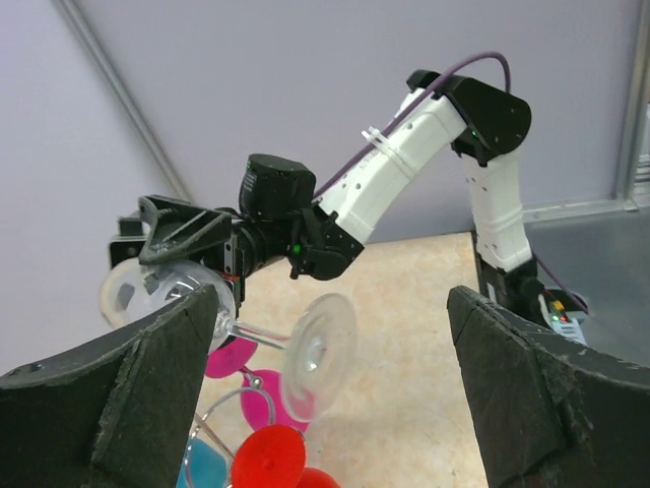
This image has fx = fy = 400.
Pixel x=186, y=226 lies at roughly 30.8 cm from the camera.
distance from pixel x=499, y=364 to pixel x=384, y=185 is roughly 35.0 cm
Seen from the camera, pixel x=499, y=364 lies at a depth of 10.3 cm.
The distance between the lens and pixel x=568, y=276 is 73.2 cm.
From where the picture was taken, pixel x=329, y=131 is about 87.8 cm away.
